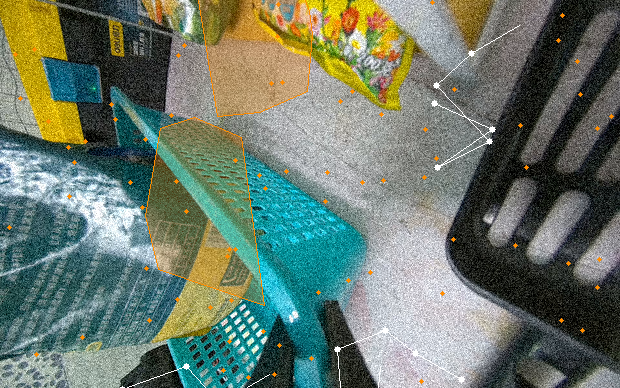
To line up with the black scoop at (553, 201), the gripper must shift right.
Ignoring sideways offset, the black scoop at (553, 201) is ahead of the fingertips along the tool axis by 1 inch.
